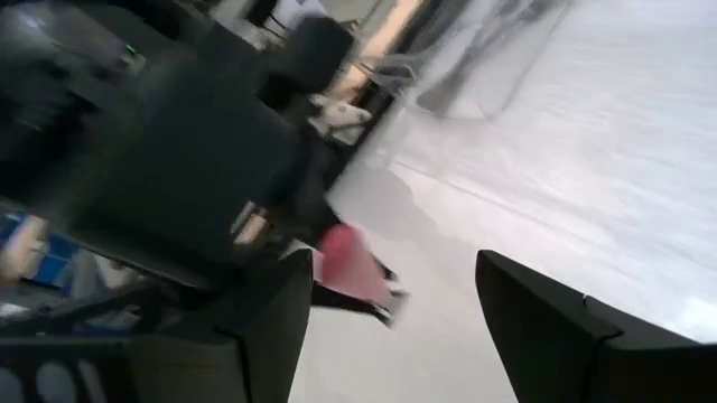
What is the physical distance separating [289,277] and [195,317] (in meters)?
0.023

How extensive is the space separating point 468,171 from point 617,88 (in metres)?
0.134

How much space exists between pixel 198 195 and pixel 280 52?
0.271ft

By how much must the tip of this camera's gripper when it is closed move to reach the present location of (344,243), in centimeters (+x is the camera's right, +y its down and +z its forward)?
(-1.9, -0.1, 4.9)

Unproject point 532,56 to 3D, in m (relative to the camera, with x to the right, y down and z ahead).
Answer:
(0.170, -0.148, 0.362)

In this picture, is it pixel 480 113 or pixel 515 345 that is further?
pixel 480 113

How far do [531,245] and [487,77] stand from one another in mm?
205

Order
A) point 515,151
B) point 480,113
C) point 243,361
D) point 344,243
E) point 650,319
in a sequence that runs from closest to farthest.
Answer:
point 243,361 < point 344,243 < point 650,319 < point 515,151 < point 480,113

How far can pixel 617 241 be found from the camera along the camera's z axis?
0.238m

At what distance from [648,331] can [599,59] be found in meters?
0.327

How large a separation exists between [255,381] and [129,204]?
0.053 metres

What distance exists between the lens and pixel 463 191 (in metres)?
0.344

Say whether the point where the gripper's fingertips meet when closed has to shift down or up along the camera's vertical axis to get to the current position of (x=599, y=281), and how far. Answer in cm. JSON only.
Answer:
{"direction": "down", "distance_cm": 3.2}

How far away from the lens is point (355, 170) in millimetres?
481

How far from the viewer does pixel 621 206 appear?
0.247 m

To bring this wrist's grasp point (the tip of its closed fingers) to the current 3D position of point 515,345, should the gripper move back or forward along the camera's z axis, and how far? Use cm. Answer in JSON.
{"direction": "back", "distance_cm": 2.5}

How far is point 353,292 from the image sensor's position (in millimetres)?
169

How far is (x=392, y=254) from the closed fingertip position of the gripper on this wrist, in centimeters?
26.1

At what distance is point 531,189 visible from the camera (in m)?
0.298

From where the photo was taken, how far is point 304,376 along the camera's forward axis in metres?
0.370

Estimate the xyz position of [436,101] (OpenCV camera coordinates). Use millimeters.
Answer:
(88, -123, 433)

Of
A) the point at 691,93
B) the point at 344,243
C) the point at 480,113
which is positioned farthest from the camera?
the point at 480,113

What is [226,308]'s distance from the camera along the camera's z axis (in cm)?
6.8

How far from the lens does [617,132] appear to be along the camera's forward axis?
27.1 cm

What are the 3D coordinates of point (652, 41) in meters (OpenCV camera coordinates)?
(0.230, -0.129, 0.285)

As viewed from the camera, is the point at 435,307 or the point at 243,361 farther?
the point at 435,307
